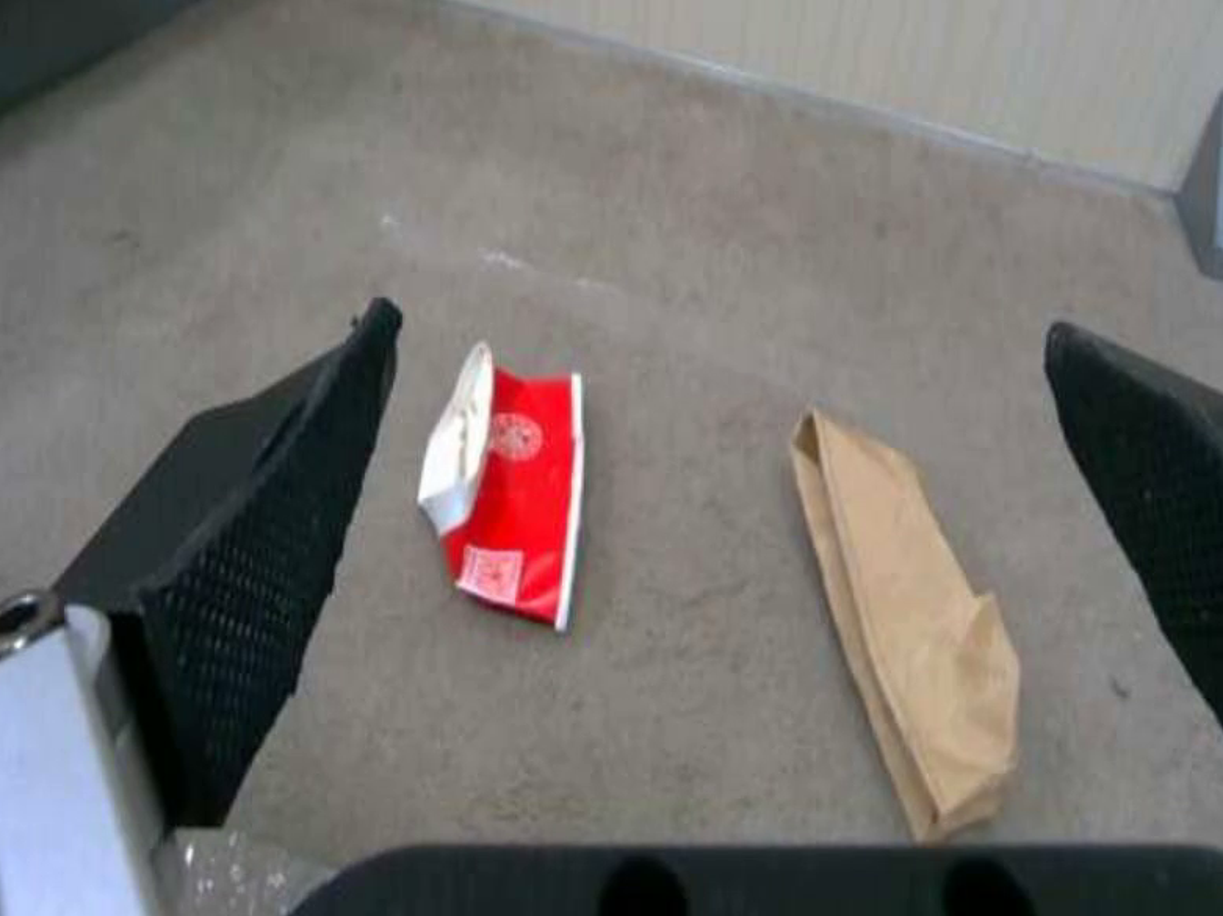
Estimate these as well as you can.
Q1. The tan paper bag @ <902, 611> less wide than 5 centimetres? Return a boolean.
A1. false

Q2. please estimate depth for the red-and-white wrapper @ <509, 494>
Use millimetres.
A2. ~492 millimetres

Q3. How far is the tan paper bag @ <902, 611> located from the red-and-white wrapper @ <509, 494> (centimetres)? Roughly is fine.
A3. ~25 centimetres

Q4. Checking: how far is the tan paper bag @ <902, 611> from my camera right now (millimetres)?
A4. ~439 millimetres

